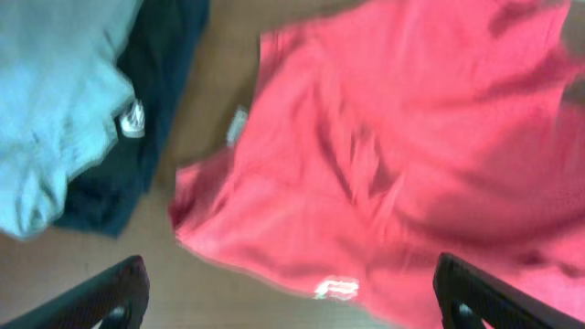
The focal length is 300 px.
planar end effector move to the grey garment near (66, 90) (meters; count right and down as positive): [-0.161, -0.027]
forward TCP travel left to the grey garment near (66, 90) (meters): 0.140
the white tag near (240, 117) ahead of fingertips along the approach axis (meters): 0.228
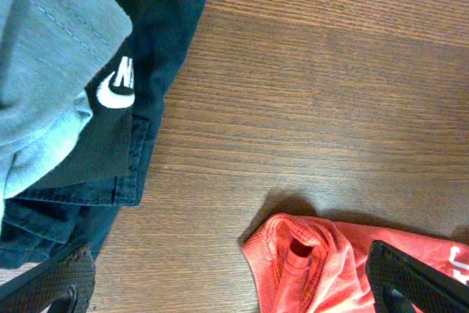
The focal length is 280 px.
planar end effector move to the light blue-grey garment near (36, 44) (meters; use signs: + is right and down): [-0.061, -0.065]
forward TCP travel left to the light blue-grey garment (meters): 0.024
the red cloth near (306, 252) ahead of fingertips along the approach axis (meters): 0.076
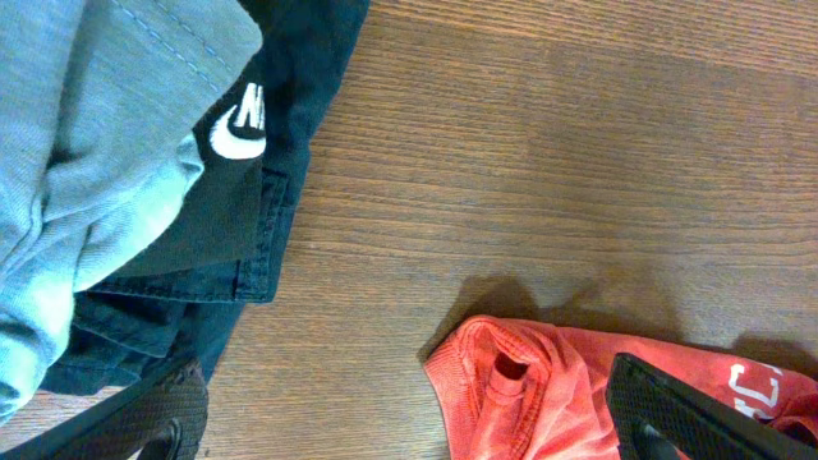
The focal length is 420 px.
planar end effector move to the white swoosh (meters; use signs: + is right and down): [-0.054, -0.039]
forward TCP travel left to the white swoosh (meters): 0.057
